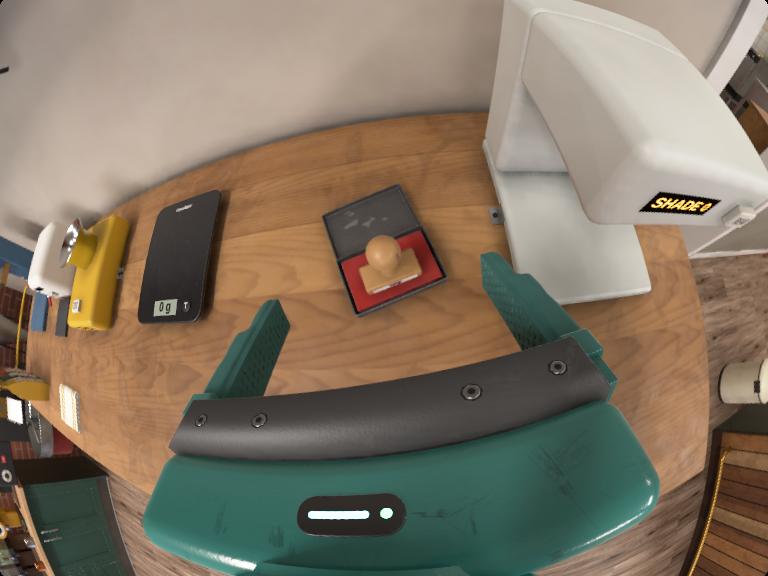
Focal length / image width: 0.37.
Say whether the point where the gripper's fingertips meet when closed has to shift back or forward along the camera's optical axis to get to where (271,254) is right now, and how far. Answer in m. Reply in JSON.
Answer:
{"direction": "forward", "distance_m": 0.212}

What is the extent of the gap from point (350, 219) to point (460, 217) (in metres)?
0.138

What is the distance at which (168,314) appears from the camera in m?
0.349

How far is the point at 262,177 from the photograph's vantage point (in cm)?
40.8

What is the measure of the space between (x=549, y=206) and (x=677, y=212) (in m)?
0.198

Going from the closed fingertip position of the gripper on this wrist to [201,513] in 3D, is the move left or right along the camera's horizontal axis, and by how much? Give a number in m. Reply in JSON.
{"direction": "left", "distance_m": 0.035}

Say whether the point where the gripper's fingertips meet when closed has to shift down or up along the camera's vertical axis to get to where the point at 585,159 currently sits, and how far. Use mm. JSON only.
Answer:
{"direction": "up", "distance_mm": 80}

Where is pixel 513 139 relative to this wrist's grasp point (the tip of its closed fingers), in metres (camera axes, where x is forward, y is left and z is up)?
(0.110, -0.143, 0.164)

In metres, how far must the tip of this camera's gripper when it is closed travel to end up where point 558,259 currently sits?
0.245

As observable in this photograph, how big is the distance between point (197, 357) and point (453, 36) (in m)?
0.560

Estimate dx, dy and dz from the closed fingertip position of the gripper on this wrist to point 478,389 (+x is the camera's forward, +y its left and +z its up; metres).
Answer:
(-0.097, -0.022, -0.019)

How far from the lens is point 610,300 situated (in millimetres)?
282

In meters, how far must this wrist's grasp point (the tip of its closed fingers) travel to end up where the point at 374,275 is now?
0.150

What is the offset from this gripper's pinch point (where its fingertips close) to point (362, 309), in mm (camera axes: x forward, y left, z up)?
(160, 21, -21)

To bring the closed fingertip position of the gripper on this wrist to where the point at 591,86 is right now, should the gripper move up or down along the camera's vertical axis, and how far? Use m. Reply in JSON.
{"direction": "up", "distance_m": 0.114}

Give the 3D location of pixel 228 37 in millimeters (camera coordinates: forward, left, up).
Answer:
(231, 200, 322)

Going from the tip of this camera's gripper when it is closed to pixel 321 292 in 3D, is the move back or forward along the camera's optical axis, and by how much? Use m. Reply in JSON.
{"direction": "forward", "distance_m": 0.187}

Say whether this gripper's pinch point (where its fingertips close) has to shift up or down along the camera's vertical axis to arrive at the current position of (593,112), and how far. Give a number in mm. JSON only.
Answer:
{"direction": "up", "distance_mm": 100}

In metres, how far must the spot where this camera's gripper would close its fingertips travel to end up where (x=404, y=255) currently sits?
0.157

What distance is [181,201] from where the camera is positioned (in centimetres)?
40.9
